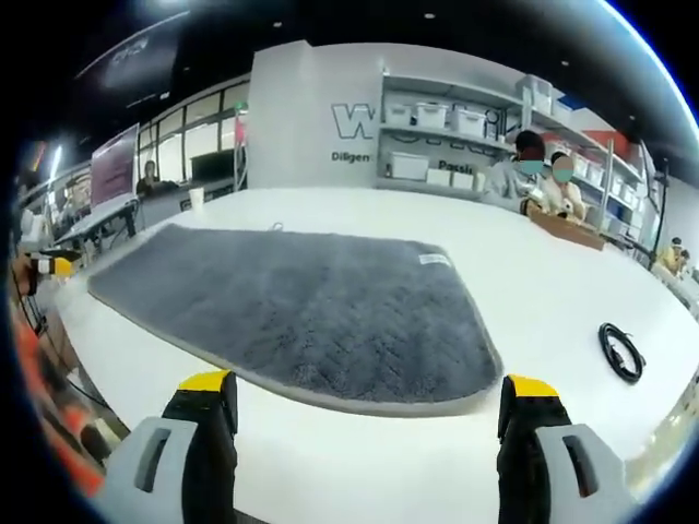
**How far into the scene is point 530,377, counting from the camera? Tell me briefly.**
In camera coordinates, point 530,377 has a depth of 16.5 cm.

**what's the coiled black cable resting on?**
It's resting on the white tabletop.

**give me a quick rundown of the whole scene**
A fisheye view shows two gripper fingers with yellow tips in front of a white table with a dark grey, fluffy mat on it. Behind the table are a white wall with lettering and shelves of storage bins. A few people are around the room, including two at the far side of the table whose faces are partly covered by green blocks.

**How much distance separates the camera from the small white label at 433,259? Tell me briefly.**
The range from the camera to the small white label at 433,259 is 37.8 cm.

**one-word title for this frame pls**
Workspace

